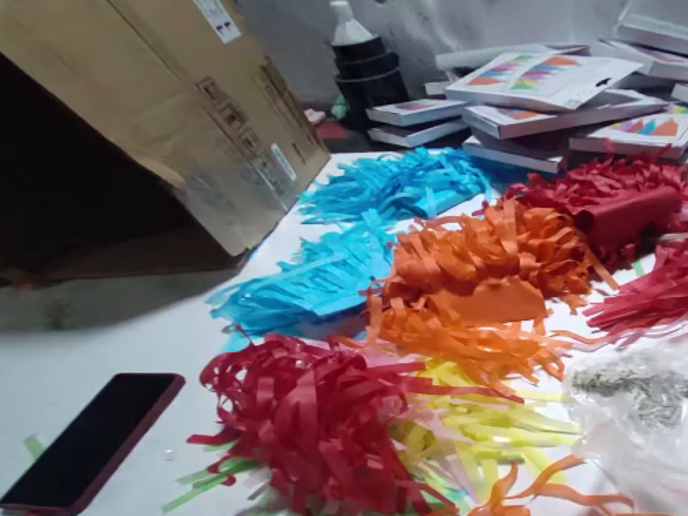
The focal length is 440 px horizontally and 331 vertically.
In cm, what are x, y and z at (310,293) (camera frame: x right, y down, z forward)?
(-3.3, 4.9, 51.1)

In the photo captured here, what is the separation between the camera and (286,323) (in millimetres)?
538

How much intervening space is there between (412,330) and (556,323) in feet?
0.467

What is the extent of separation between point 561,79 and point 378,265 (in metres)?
0.415

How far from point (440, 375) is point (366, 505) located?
13.5 centimetres

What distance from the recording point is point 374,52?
98.2 centimetres

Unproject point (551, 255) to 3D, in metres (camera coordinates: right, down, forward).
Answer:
(0.200, -0.014, 0.425)

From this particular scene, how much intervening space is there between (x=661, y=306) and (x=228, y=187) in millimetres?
561

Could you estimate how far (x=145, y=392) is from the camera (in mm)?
510

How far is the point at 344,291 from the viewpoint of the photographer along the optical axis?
0.502 meters

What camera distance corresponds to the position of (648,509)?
0.200 m

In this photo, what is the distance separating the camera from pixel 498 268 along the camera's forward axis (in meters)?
0.431

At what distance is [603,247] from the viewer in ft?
1.330

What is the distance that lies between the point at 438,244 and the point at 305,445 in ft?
0.924

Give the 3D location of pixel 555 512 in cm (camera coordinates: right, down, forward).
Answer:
(12.7, 22.5, 23.1)

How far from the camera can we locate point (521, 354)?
350 millimetres

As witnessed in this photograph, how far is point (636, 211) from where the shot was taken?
0.407 metres
